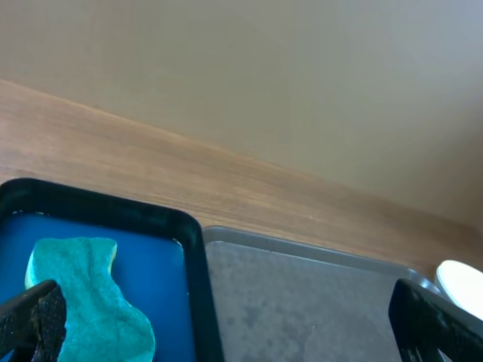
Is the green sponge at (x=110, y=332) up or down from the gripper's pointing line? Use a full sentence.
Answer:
In gripper coordinates, pointing straight at the green sponge at (x=110, y=332) requires the gripper to move down.
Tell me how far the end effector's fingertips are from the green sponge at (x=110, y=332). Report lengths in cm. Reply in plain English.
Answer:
Straight-line range from the fingertips to the green sponge at (x=110, y=332): 16.8cm.
